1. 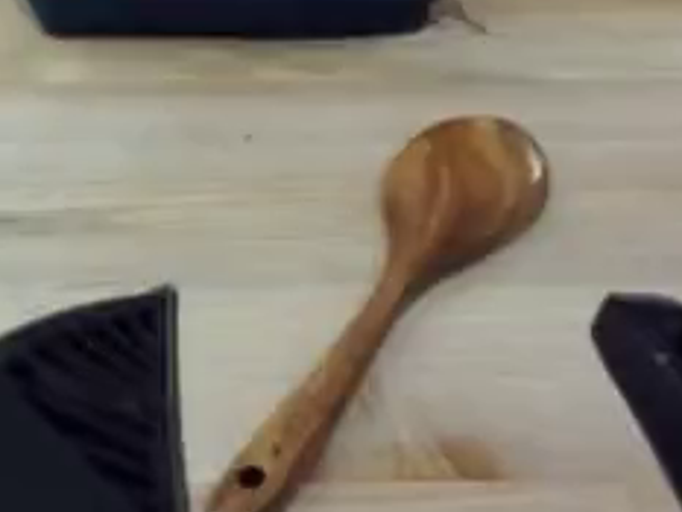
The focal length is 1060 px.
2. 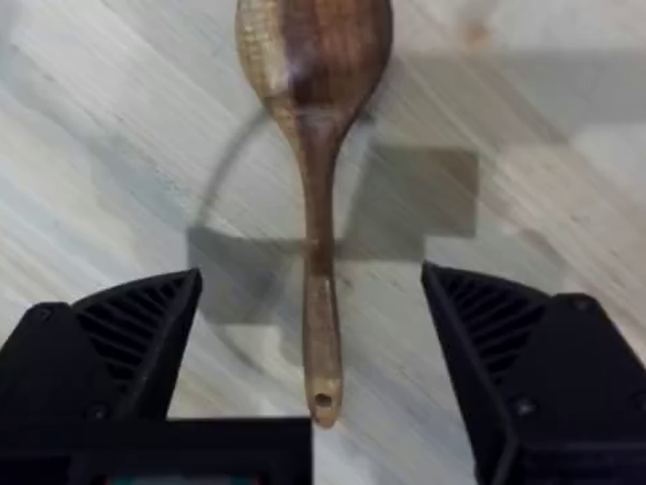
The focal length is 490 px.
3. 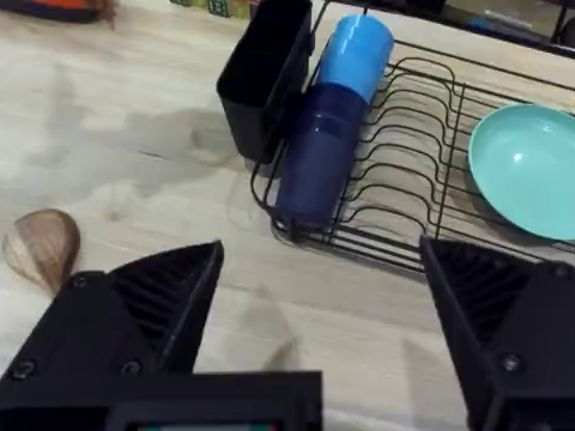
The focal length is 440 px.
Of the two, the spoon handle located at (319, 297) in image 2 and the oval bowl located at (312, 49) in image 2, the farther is the spoon handle.
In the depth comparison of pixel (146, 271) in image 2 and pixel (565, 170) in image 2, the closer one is pixel (565, 170) in image 2.
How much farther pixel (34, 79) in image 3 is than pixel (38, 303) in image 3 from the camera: 0.12 m.
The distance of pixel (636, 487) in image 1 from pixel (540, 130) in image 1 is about 0.19 m.
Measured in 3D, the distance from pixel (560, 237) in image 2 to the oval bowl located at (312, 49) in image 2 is 0.14 m.
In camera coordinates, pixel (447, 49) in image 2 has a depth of 0.21 m.
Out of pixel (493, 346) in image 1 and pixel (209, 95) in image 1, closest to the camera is pixel (493, 346) in image 1.
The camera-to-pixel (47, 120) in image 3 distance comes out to 0.54 m.
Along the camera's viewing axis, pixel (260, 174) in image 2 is 0.24 m out.
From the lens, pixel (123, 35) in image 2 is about 0.23 m away.
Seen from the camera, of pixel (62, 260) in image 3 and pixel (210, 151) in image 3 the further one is pixel (210, 151) in image 3.
